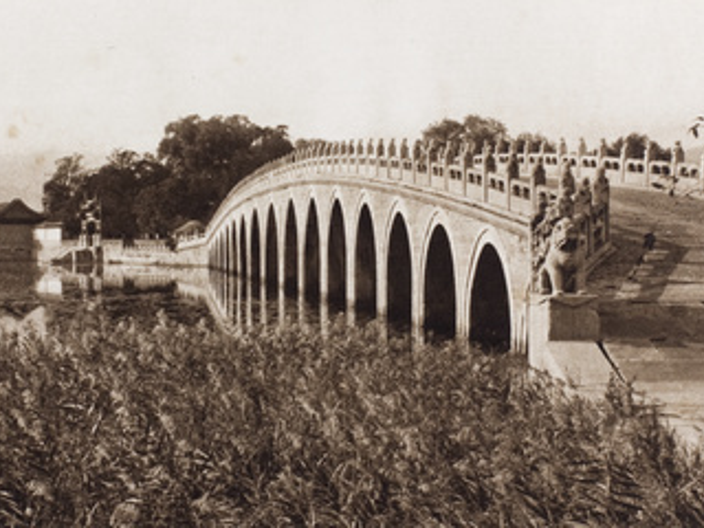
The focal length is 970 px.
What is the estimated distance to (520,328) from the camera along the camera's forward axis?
17250 millimetres

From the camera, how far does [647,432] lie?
22.9ft

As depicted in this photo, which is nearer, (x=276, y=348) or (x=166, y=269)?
(x=276, y=348)

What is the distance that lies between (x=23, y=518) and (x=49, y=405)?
268cm

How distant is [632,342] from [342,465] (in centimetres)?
534

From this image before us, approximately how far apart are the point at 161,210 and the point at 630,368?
205 feet

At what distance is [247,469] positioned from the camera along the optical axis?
24.6ft

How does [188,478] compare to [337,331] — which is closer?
[188,478]

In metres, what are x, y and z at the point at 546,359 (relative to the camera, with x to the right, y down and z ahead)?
(2.17, 1.08, 11.35)

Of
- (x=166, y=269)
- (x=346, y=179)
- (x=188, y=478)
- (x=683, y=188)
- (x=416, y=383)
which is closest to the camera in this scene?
(x=188, y=478)

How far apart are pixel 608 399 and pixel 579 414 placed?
0.36 meters

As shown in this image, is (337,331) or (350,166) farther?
(350,166)

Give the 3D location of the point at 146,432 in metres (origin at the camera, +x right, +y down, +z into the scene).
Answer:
(-1.68, 1.38, 7.83)

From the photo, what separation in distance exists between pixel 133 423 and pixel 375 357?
16.6 feet

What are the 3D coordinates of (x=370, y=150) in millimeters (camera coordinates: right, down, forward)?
(563, -3566, 30897)

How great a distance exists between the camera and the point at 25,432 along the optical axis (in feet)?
26.4

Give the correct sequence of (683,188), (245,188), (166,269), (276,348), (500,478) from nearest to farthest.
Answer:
1. (500,478)
2. (276,348)
3. (683,188)
4. (245,188)
5. (166,269)

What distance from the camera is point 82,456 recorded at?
24.1 feet

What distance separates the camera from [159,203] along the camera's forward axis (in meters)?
70.0

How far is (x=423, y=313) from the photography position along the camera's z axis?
24.6 meters

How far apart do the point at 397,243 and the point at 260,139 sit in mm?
47386

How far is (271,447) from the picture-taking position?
25.2 feet

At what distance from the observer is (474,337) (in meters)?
21.0
